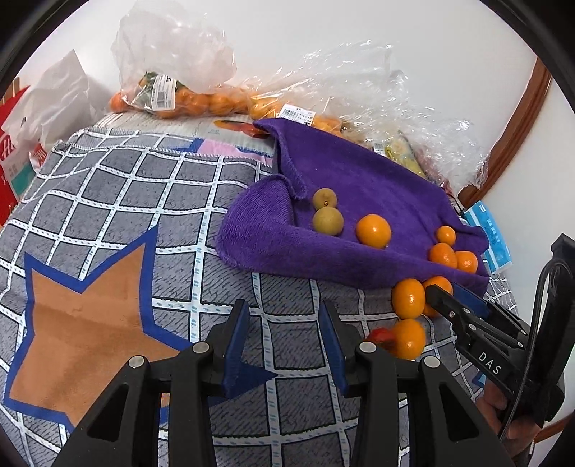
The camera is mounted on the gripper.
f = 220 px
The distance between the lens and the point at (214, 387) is 6 centimetres.
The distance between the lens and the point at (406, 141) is 34 centimetres.
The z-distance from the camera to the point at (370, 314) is 16 centimetres.
